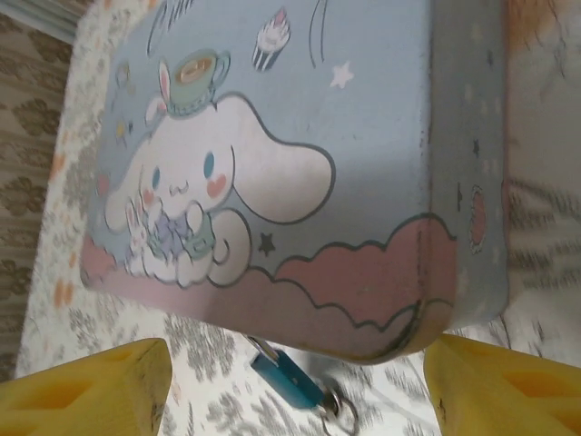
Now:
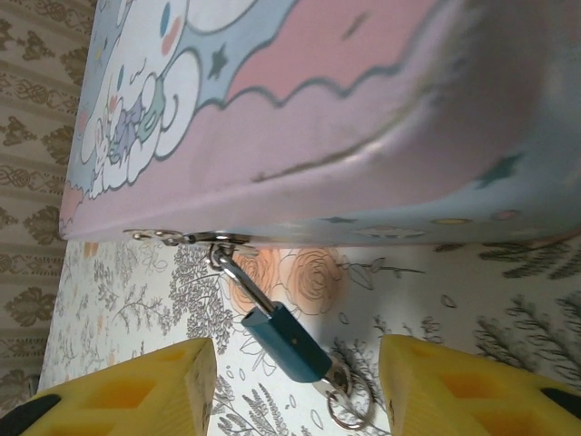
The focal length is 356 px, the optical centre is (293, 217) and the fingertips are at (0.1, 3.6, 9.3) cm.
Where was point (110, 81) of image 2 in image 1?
[141, 171]
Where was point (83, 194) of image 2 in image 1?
[115, 262]
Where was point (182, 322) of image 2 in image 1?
[182, 355]
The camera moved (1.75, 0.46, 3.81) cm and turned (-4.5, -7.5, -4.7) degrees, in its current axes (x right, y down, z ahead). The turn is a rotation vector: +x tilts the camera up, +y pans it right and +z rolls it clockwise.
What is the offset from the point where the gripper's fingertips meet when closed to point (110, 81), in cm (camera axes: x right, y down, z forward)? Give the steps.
In image 1: (141, 171)
Lens distortion: small
Corrected for the turn = (141, 171) rotated by (4.5, 7.5, 4.7) degrees = (197, 135)
Disparity in x = 197 − 110 = 87 px
Pixels from centre = 197 − 293 = -96 px
Depth = (focal length × move right − pixels from centre × move ahead) / disparity = (356 × 1.75 − (-96) × 3.81) / 87 = (623 − (-365.76)) / 87 = 988.76 / 87 = 11.4 cm
Right of the camera = (x − centre x) × depth / focal length = (110 − 293) × 11.4 / 356 = -5.9 cm
Down from the camera = (y − centre y) × depth / focal length = (81 − 217) × 11.4 / 356 = -4.4 cm
Offset = (right, down, depth) − fingertips = (-5.9, -4.4, 11.4) − (0.1, 3.6, 9.3) = (-6.0, -8.0, 2.1) cm
Would closing now pinch that exact spot? no
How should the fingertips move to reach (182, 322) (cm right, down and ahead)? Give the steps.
In image 1: (182, 355)
Lens distortion: small
Corrected for the turn = (182, 355) rotated by (4.5, 7.5, 4.7) degrees = (224, 313)
Disparity in x = 224 − 182 = 42 px
Pixels from centre = 224 − 293 = -69 px
Depth = (focal length × move right − pixels from centre × move ahead) / disparity = (356 × 1.75 − (-69) × 3.81) / 42 = (623 − (-262.89)) / 42 = 885.89 / 42 = 21.1 cm
Right of the camera = (x − centre x) × depth / focal length = (182 − 293) × 21.1 / 356 = -6.6 cm
Down from the camera = (y − centre y) × depth / focal length = (322 − 217) × 21.1 / 356 = 6.2 cm
Offset = (right, down, depth) − fingertips = (-6.6, 6.2, 21.1) − (0.1, 3.6, 9.3) = (-6.7, 2.6, 11.8) cm
Would closing now pinch that exact spot? no
